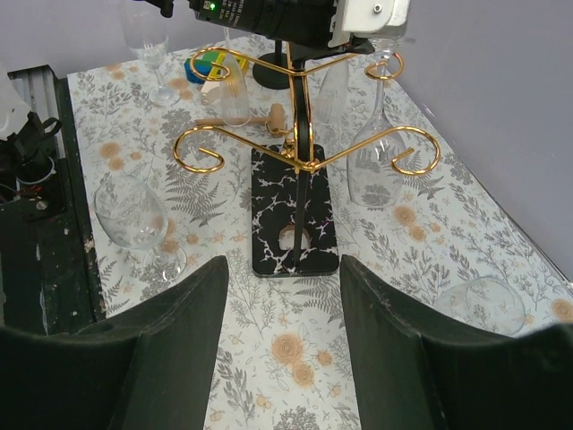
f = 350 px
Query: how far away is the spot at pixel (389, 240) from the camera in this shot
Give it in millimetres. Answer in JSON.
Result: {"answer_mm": 611}
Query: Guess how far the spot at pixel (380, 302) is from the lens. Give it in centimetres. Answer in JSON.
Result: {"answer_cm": 9.3}
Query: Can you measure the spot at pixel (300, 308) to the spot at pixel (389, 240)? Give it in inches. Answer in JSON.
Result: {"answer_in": 7.8}
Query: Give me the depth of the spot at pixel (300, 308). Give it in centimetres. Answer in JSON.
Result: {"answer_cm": 54.5}
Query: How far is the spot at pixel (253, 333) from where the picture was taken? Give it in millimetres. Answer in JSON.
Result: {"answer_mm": 523}
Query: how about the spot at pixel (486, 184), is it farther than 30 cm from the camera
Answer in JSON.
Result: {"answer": true}
